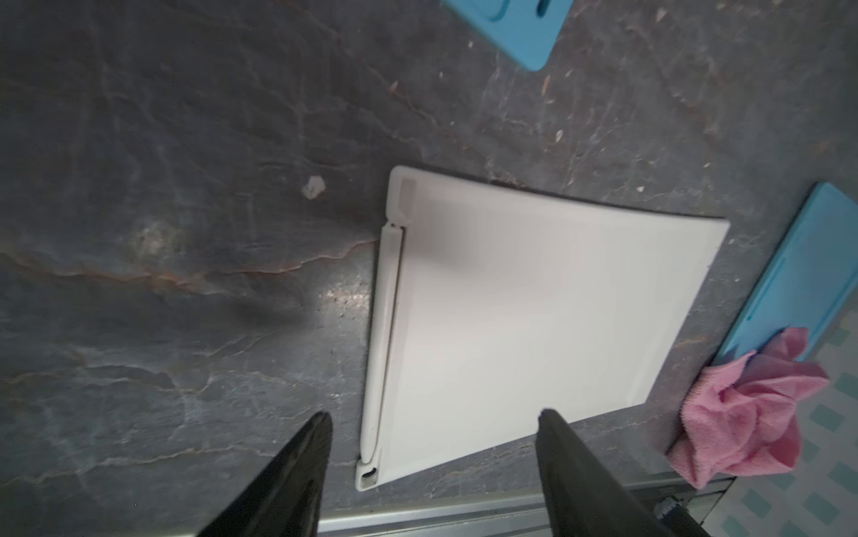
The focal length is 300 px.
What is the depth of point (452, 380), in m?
0.164
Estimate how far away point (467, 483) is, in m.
0.206
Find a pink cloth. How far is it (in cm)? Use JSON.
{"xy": [740, 437], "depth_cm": 30.4}
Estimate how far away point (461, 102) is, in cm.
11.4
